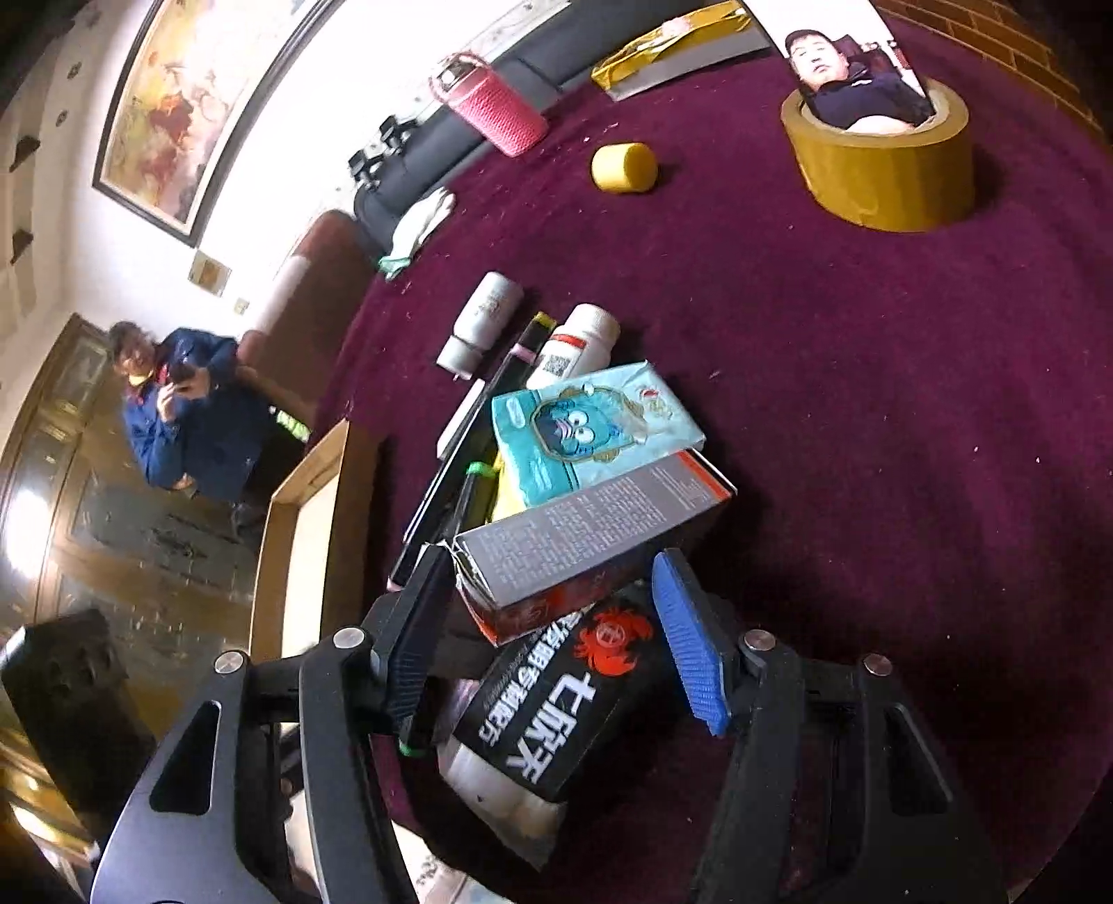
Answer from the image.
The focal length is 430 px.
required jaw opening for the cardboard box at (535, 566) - 1.3 in
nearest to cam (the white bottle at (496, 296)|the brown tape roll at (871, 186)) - the brown tape roll
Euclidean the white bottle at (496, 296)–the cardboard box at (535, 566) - 9.2 in
